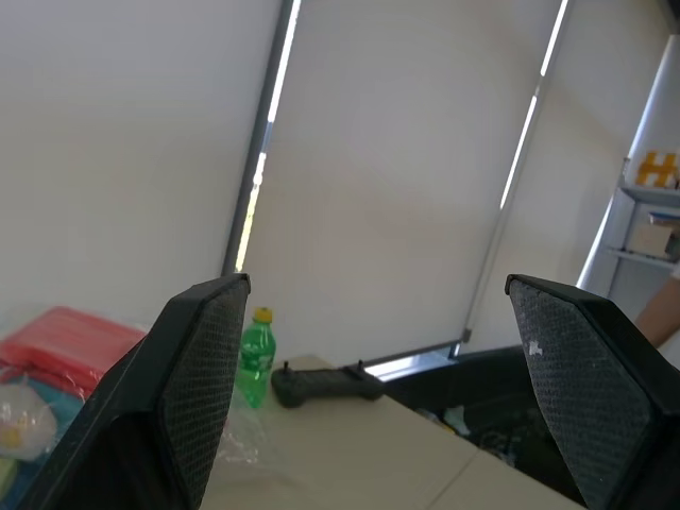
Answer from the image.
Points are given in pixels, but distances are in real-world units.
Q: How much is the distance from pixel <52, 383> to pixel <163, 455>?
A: ~41.7 cm.
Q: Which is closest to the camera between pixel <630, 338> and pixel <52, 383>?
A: Pixel <630, 338>.
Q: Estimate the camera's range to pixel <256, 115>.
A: ~90.2 cm.
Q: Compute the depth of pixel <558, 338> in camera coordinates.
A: ~8.1 cm.
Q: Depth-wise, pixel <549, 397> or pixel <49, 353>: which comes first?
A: Pixel <549, 397>.
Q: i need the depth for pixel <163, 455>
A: ~6.2 cm.
